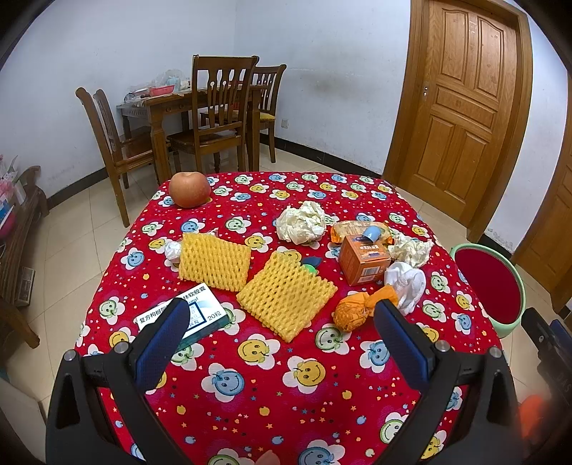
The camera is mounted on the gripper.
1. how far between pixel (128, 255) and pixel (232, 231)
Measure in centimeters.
16.7 centimeters.
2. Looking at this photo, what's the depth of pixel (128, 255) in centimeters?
26.2 centimeters.
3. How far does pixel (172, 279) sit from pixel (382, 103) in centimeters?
177.8 centimeters.
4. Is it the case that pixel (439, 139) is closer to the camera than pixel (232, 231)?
Nope.
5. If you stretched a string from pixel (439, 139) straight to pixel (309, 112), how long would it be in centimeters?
119.3 centimeters.
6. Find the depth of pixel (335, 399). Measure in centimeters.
15.2 centimeters.
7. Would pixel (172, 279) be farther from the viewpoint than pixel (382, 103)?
Nope.
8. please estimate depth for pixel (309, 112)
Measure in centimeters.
182.5 centimeters.
